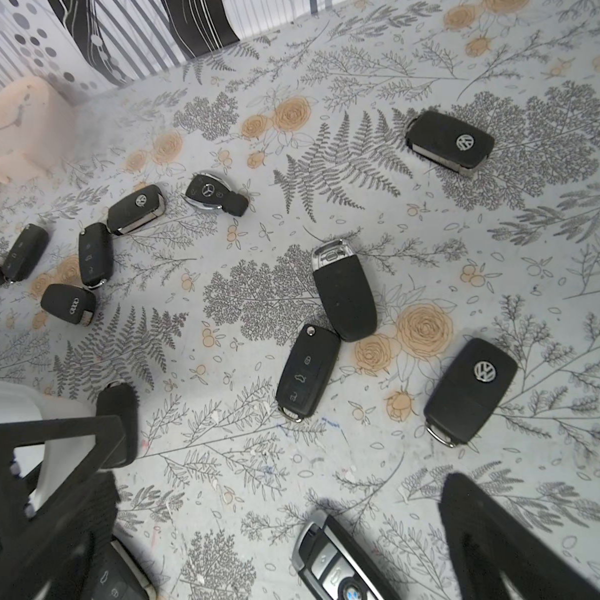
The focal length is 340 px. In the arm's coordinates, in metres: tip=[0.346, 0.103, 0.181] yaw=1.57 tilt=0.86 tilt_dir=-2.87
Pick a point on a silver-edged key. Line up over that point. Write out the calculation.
Silver-edged key: at (333, 571)
Spot straight below the gripper: (347, 458)
Gap right in the picture ≈ -0.012 m
Gap up in the picture ≈ -0.062 m
Picture right, in the arm's axes = (cos(yaw), sin(yaw)) = (cos(1.57), sin(1.57)) = (0.001, 1.000)
Picture up, in the arm's axes = (-sin(yaw), cos(yaw)) = (-1.000, 0.001)
Move = gap right × picture right + gap up × picture up = -0.012 × (0.001, 1.000) + (-0.062) × (-1.000, 0.001) = (0.062, -0.012) m
Target = tip + move = (0.346, 0.103) + (0.062, -0.012) = (0.408, 0.091) m
Distance to move = √(0.062² + (-0.012)²) = 0.063 m
Lined up to begin with (within 0.02 m)? 0.063 ≥ 0.02, so no
